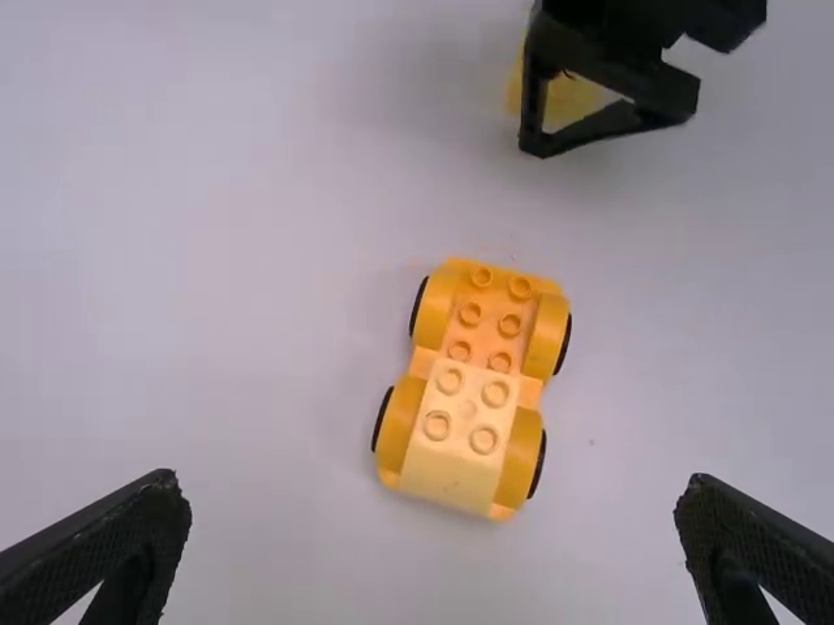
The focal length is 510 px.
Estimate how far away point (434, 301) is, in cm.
19.3
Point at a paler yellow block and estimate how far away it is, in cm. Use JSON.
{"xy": [459, 442], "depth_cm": 16.8}
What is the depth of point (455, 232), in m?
0.237
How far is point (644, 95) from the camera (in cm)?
17.5
